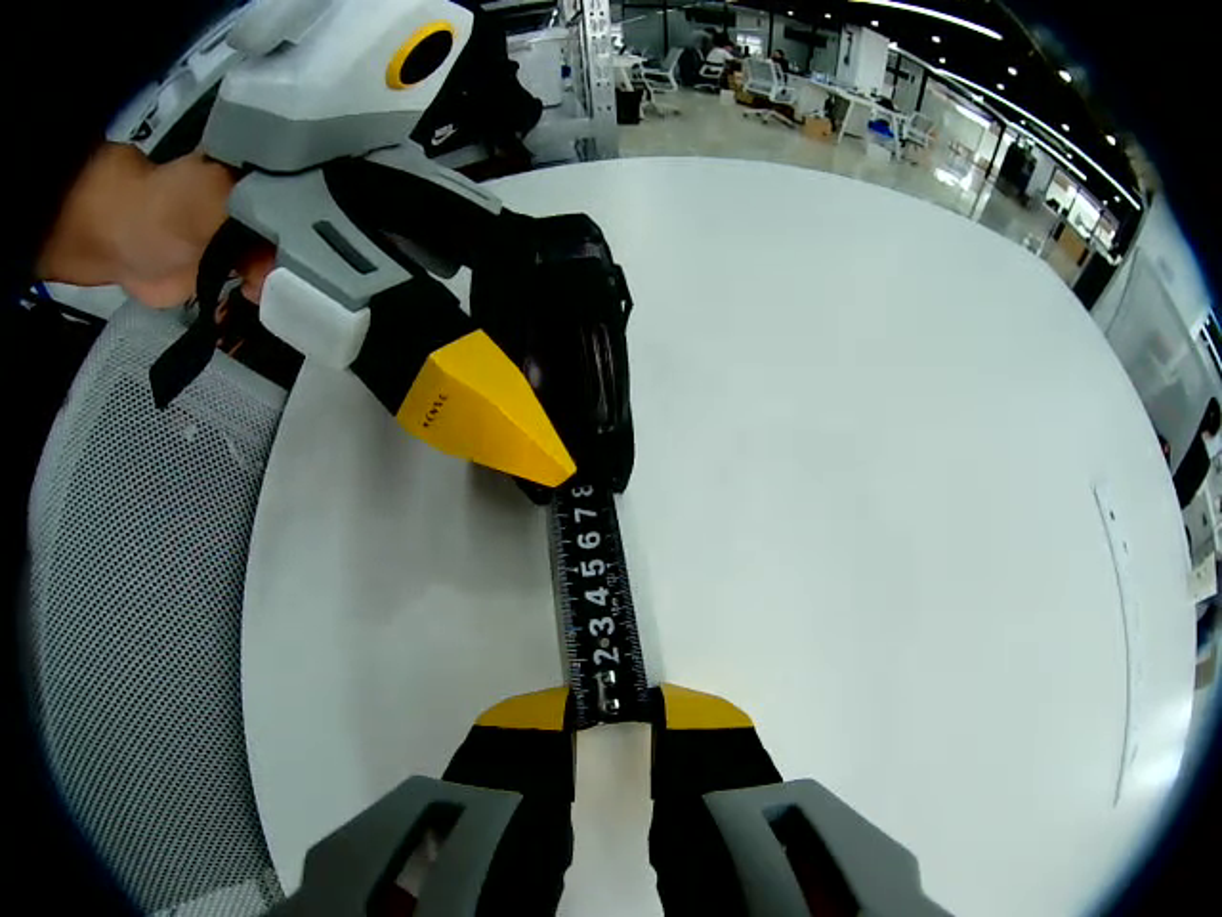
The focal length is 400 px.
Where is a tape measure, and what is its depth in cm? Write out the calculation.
Pixel: (596, 612)
Edge pixels: (558, 608), (630, 597)
Size in pixels = sqrt((630 - 558)**2 + (608 - 597)**2) = 73 px
Actual size ~ 2.2 cm
Distance from the camera = focal length * actual size / size in pixels = 400 * 2.2 / 73 = 12.1 cm
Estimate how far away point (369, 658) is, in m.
0.131
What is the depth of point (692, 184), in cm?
28.6
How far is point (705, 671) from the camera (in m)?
0.125
